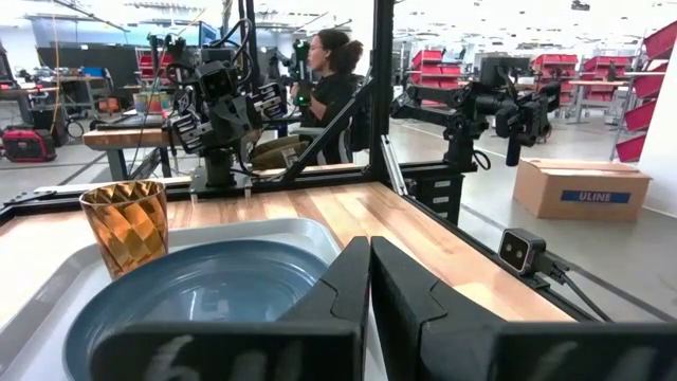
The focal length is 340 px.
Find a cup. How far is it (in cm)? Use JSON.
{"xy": [123, 205], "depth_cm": 39.1}
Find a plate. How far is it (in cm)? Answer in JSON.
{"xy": [231, 280], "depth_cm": 43.7}
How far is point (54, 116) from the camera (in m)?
4.587
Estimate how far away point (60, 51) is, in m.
4.522
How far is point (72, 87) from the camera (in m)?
4.669
